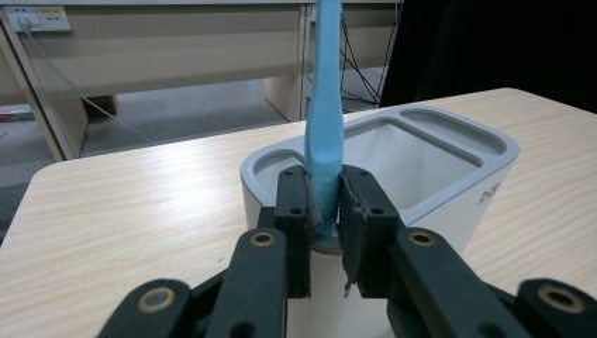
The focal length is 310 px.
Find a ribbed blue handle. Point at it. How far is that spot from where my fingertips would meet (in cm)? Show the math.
Where the fingertips would meet: at (326, 186), depth ≈ 11.2 cm
Ribbed blue handle: at (324, 135), depth ≈ 9.4 cm
Ahead = object depth - fingertip depth = 9.4 - 11.2 = -1.8 cm
Right of the fingertips ≈ -0.2 cm
Down from the fingertips ≈ -1.7 cm
Total distance = sqrt(ahead^2 + right^2 + down^2) = sqrt((-1.8)^2 + (-0.2)^2 + (-1.7)^2) = 2.5 cm
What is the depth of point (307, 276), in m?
0.079
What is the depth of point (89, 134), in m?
1.630
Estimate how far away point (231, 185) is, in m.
0.312
